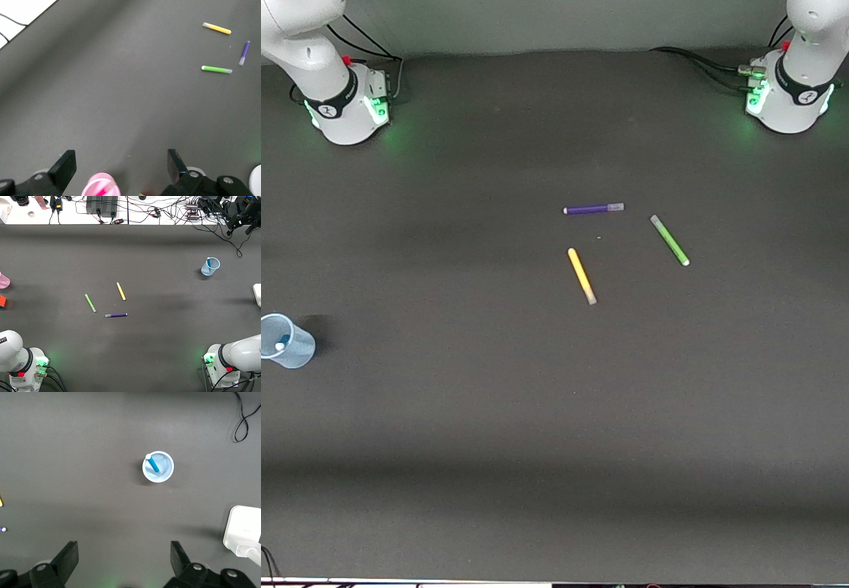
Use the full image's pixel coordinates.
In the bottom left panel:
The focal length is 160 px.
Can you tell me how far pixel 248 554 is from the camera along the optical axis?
509 mm

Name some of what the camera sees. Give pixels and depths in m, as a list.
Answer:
- blue marker [153, 464]: 0.472 m

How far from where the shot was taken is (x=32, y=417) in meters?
0.545

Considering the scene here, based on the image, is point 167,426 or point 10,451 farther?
point 10,451

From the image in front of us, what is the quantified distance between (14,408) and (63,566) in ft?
2.122

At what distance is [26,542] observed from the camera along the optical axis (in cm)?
63.5

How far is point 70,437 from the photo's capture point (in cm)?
55.1

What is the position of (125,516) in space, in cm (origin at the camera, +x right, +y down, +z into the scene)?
(-2.3, 9.5, 59.2)

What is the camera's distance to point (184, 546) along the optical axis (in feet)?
1.977

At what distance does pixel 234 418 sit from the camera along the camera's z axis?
510mm

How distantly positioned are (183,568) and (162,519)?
484mm

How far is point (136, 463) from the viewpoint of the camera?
0.554 meters

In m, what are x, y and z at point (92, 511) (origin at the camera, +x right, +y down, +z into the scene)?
(-0.147, 0.077, 0.596)

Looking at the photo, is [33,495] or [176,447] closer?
[176,447]

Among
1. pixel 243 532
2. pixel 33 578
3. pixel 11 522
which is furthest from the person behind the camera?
pixel 11 522

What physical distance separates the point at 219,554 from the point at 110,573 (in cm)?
43.8

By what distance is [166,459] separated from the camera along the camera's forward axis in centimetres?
51.4

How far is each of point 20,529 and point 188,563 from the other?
71.3cm
